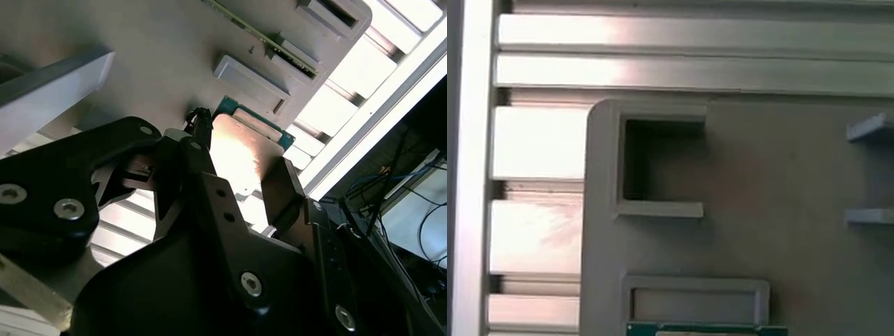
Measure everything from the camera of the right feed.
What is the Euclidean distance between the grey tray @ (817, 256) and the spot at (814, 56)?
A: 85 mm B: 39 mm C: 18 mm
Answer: A
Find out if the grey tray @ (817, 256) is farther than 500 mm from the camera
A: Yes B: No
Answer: B
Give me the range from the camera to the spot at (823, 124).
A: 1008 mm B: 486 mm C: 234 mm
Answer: C
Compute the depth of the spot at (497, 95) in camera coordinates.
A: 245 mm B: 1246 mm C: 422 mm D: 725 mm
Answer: A
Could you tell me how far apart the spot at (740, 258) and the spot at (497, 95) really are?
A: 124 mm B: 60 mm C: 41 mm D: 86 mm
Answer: A
